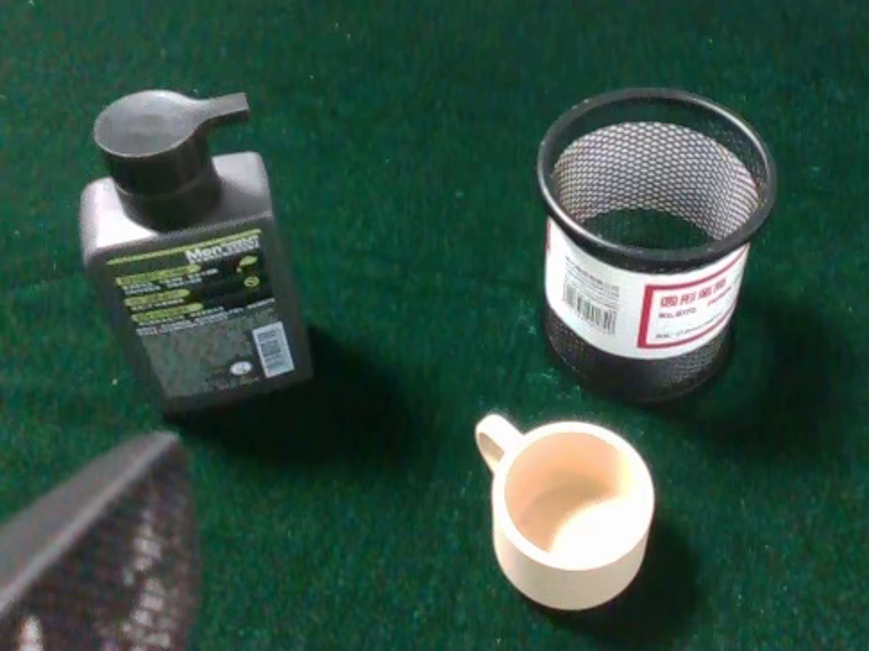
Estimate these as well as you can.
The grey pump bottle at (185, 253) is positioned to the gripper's left.
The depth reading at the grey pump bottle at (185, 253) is 370 millimetres.
